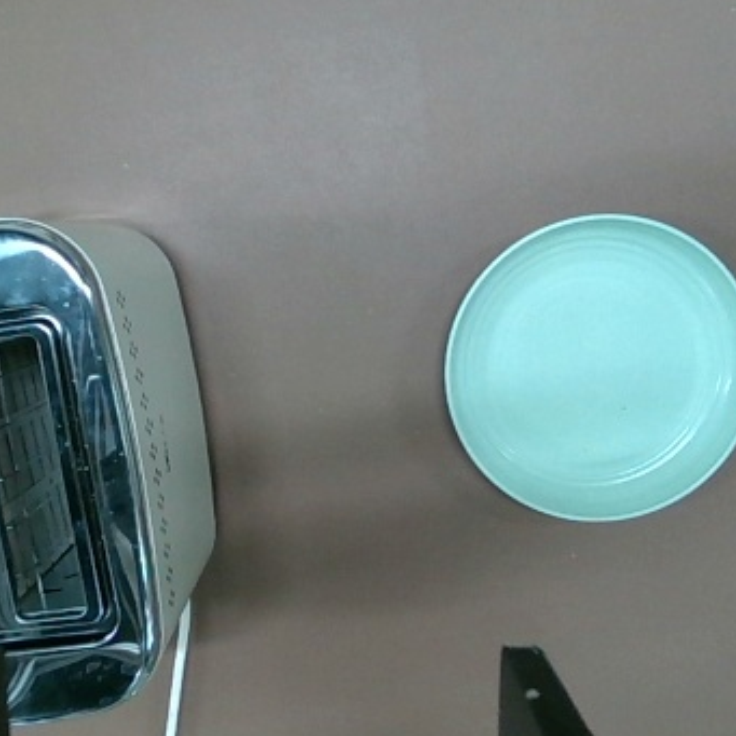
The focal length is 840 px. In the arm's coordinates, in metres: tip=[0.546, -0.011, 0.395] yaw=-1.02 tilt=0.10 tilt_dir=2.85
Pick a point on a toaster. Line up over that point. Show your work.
Toaster: at (46, 329)
Where the gripper would land: (338, 348)
Offset right in the picture ≈ -0.127 m
Offset up in the picture ≈ 0.039 m
Picture right, in the arm's axes = (cos(yaw), sin(yaw)) = (cos(-1.02), sin(-1.02)) = (0.523, -0.852)
Picture up, in the arm's axes = (-sin(yaw), cos(yaw)) = (0.852, 0.523)
Move = offset right × picture right + offset up × picture up = -0.127 × (0.523, -0.852) + 0.039 × (0.852, 0.523) = (-0.033, 0.129) m
Goal = tip + move = (0.546, -0.011) + (-0.033, 0.129) = (0.513, 0.118) m
Length of the move = √((-0.033)² + 0.129²) = 0.133 m
Lined up before the move (within 0.02 m)? 0.133 ≥ 0.02, so no
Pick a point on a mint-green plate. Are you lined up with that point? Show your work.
Mint-green plate: at (601, 355)
Where the gripper would land: (338, 348)
Offset right in the picture ≈ 0.173 m
Offset up in the picture ≈ -0.005 m
Picture right, in the arm's axes = (cos(yaw), sin(yaw)) = (cos(-1.02), sin(-1.02)) = (0.523, -0.852)
Picture up, in the arm's axes = (-sin(yaw), cos(yaw)) = (0.852, 0.523)
Move = offset right × picture right + offset up × picture up = 0.173 × (0.523, -0.852) + (-0.005) × (0.852, 0.523) = (0.086, -0.150) m
Goal = tip + move = (0.546, -0.011) + (0.086, -0.150) = (0.632, -0.161) m
Length of the move = √(0.086² + (-0.150)²) = 0.173 m
Lined up (within 0.02 m)? 0.173 ≥ 0.02, so no
